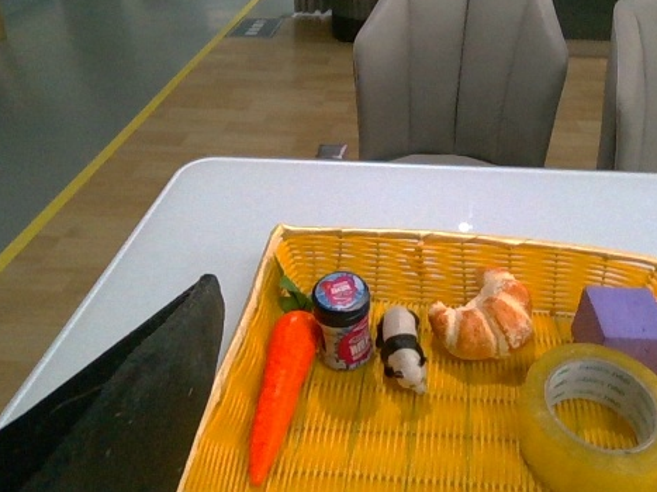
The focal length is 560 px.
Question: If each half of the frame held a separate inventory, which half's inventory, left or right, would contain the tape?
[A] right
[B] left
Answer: [A] right

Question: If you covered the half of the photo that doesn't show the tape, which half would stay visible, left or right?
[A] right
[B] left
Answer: [A] right

